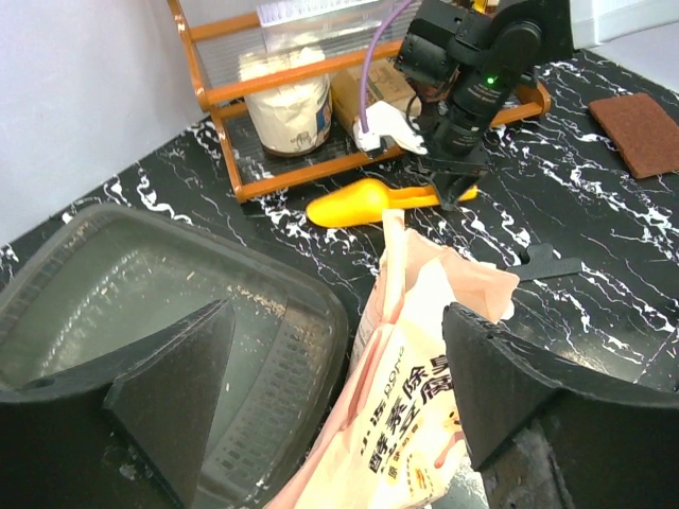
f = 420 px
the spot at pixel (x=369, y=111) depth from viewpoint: 45.4 cm
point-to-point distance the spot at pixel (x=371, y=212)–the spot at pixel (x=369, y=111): 13.6 cm
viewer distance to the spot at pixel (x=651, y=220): 55.7 cm
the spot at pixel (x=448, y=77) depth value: 41.1 cm
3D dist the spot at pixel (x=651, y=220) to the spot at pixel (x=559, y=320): 21.1 cm
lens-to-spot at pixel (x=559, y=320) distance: 49.8 cm
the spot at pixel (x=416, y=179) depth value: 60.7 cm
